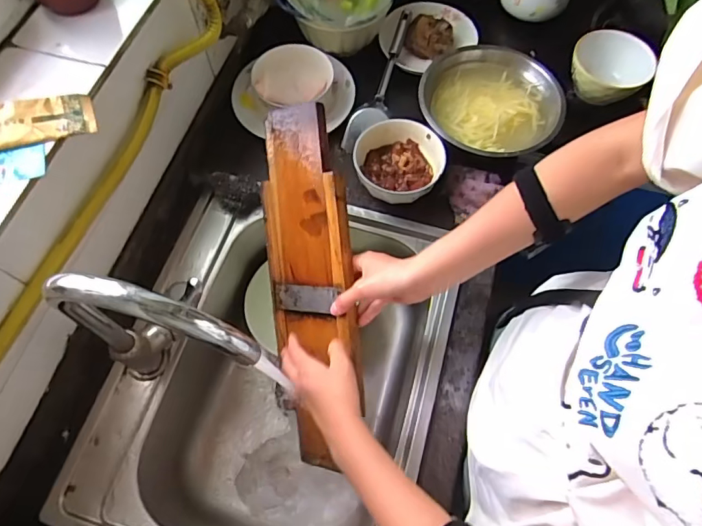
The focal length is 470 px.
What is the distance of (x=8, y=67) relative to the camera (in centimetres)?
56.7

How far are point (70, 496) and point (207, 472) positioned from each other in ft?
0.70

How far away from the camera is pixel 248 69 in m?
0.88

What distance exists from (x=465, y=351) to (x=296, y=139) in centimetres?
37.2

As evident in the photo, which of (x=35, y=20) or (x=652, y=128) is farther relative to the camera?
(x=35, y=20)

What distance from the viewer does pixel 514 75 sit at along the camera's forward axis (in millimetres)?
816

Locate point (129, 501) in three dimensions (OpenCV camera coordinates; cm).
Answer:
(-27.9, 30.0, 59.0)

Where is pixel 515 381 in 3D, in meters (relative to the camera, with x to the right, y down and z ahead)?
(0.181, 0.130, 0.514)

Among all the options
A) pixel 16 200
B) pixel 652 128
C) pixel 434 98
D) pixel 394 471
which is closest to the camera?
pixel 652 128

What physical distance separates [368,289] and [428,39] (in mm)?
588

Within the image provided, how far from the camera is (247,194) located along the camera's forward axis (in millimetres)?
742

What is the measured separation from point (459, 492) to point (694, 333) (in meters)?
0.42

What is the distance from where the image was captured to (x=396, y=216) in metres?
0.75

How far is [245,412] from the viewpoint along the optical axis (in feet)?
2.69

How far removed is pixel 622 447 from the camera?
28.4 centimetres

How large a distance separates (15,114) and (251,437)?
58.0cm

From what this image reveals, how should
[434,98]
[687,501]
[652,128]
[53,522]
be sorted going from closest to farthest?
1. [687,501]
2. [652,128]
3. [53,522]
4. [434,98]

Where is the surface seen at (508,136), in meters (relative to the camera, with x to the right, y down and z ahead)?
(0.261, -0.210, 0.779)

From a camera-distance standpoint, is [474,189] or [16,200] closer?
[16,200]

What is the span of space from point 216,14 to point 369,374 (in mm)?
616

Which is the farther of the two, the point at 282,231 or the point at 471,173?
the point at 471,173

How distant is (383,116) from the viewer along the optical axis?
0.81m

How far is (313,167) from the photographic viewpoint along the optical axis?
1.881ft
